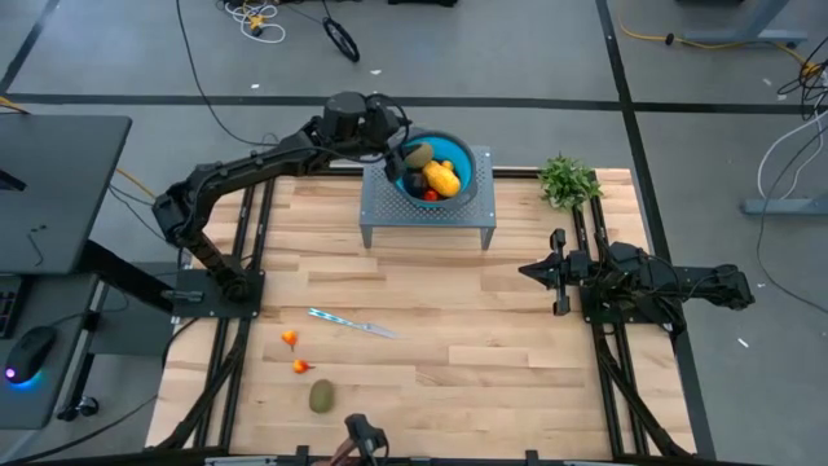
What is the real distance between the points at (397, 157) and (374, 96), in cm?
14.0
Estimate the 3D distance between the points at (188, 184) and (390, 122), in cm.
36.8
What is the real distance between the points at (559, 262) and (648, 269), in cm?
18.1
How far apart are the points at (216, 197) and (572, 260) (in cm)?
66.3
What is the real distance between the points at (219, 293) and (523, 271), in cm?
68.8
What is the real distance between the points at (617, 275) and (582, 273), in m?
0.073
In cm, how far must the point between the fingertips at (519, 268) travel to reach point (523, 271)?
1.1
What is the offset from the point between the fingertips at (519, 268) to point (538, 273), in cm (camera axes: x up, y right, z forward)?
-0.9, 3.7, -1.7
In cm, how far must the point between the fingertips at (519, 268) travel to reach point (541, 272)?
4.6
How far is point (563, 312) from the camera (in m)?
0.826
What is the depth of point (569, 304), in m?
0.829
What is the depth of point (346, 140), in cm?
79.0
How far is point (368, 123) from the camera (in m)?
0.807
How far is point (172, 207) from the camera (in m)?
0.689
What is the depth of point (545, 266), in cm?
87.3
